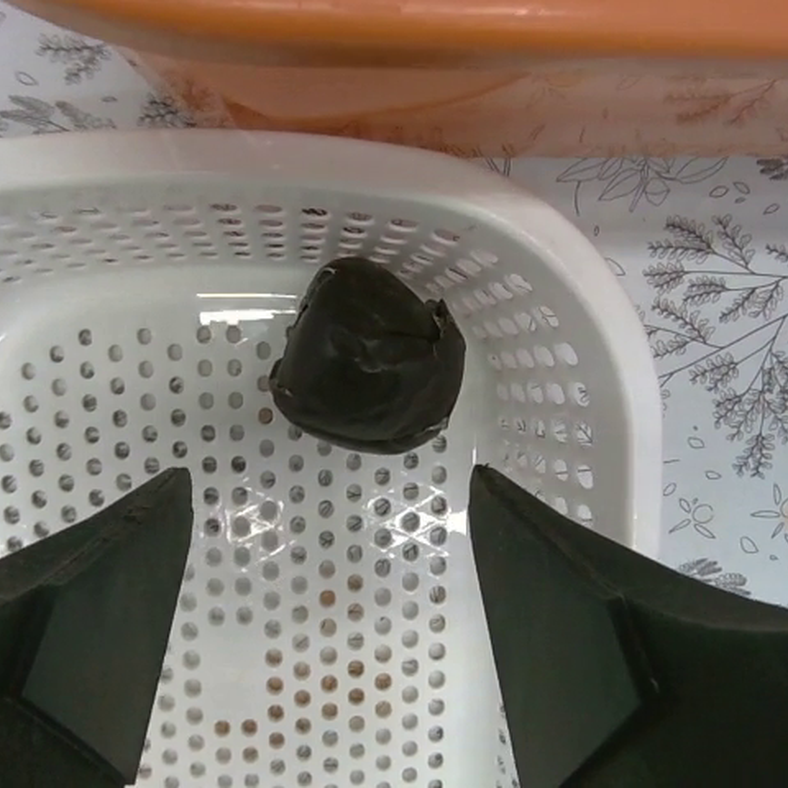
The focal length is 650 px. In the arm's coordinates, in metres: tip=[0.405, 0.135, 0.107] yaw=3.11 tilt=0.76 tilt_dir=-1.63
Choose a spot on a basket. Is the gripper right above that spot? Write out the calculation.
Basket: pixel (48, 319)
Where the gripper would land: (327, 448)
Gap right in the picture ≈ -0.098 m
Gap up in the picture ≈ 0.039 m
Picture right, in the arm's axes = (cos(yaw), sin(yaw)) = (cos(3.11), sin(3.11)) = (-1.000, 0.032)
Picture up, in the arm's axes = (-sin(yaw), cos(yaw)) = (-0.032, -1.000)
Move = gap right * picture right + gap up * picture up = -0.098 * (-1.000, 0.032) + 0.039 * (-0.032, -1.000) = (0.097, -0.042) m
New position = tip + move = (0.405, 0.135) + (0.097, -0.042) = (0.502, 0.093) m
Distance to move = sqrt(0.097^2 + (-0.042)^2) = 0.106 m
Lined up (within 0.02 m)? 0.106 >= 0.02, so no
